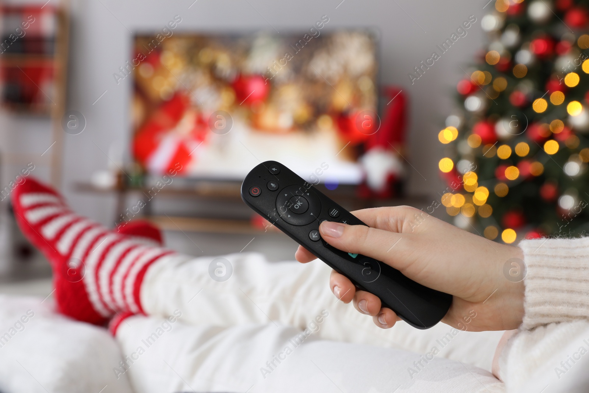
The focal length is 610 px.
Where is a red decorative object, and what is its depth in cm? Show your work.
Location: (385, 149)
Opposite edges: (376, 197), (396, 88)
Apparent span = sqrt((396 - 376)^2 + (197 - 88)^2) = 111 px
Actual span ≈ 46.3 cm
Distance from the camera = focal length * actual span / apparent span = 610 * 46.3 / 111 = 254.4 cm
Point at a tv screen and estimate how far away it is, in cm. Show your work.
Location: (253, 102)
Opposite edges: (131, 106), (377, 99)
Apparent span = sqrt((377 - 131)^2 + (106 - 99)^2) = 246 px
Actual span ≈ 109.9 cm
Distance from the camera = focal length * actual span / apparent span = 610 * 109.9 / 246 = 272.5 cm
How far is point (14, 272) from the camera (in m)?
2.529
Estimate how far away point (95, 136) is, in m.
3.034
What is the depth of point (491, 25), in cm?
213.8
